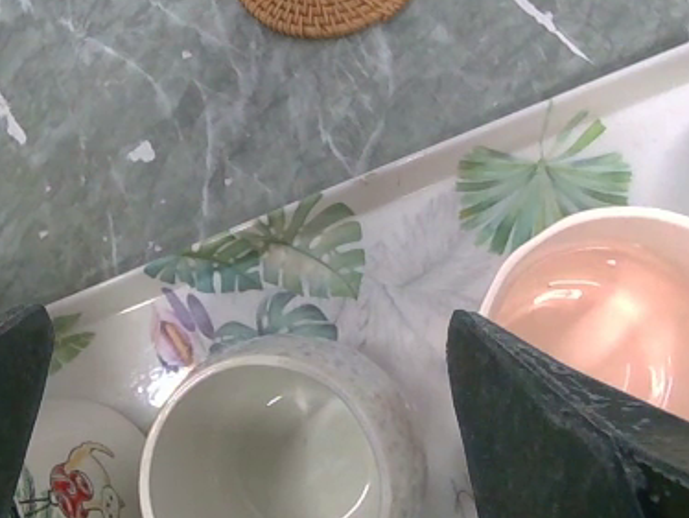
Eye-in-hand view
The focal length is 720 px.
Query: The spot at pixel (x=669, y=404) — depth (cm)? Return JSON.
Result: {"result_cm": 27.4}
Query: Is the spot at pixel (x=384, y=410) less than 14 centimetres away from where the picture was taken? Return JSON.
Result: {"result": false}
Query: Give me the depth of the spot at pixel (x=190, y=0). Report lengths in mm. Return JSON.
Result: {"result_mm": 353}
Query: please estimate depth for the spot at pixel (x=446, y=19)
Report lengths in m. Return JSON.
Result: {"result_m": 0.336}
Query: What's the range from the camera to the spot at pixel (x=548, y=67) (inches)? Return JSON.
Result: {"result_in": 12.8}
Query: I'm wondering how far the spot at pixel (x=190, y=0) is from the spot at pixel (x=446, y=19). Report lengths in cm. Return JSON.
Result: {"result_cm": 12.6}
